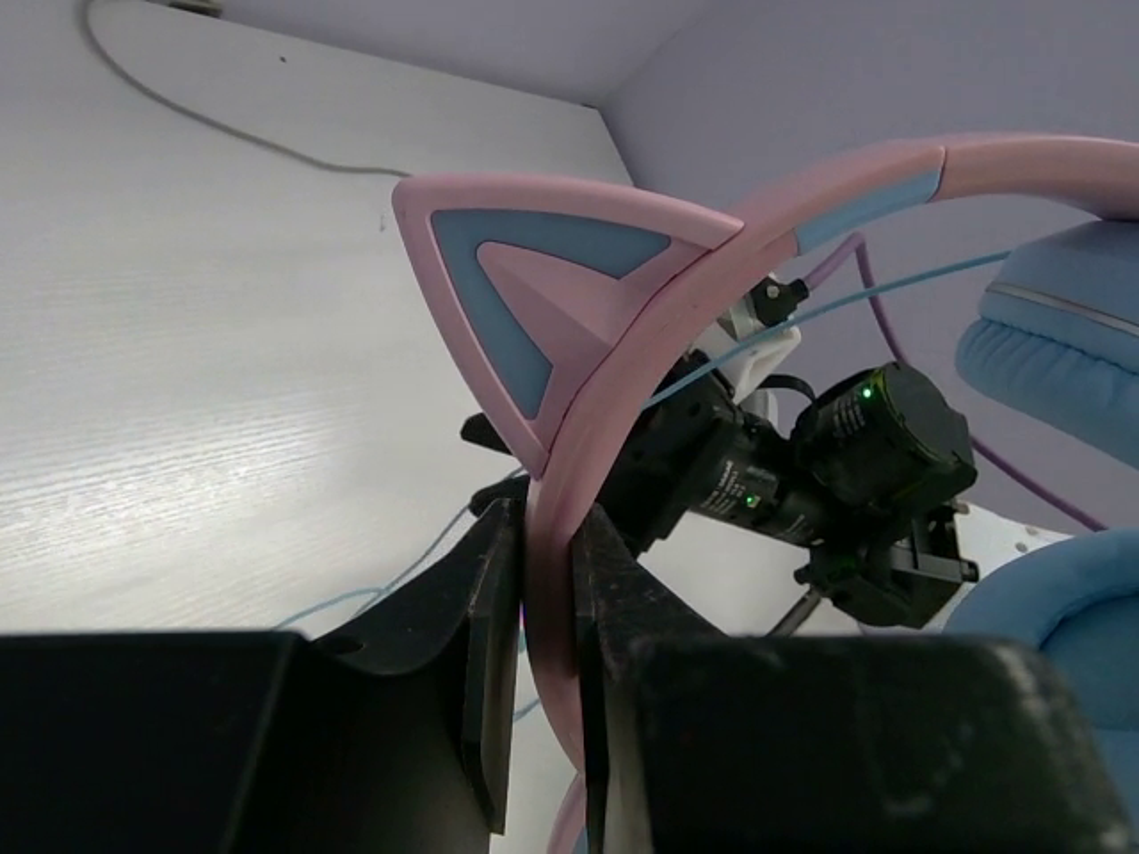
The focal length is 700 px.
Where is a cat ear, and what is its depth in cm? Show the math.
Pixel: (536, 267)
Endpoints: (425, 176), (620, 335)
Size in the image = sqrt((620 - 425)^2 + (335 - 176)^2) = 252 px
Physical size ≈ 3.7 cm
Distance from the camera = focal length * physical size / size in the image = 700 * 3.7 / 252 = 10.3 cm
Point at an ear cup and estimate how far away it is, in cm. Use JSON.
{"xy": [1050, 351], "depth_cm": 12.1}
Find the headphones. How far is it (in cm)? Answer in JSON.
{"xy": [566, 289], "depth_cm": 10.7}
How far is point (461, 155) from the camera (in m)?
0.711
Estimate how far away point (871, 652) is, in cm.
3.3
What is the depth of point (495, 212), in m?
0.103
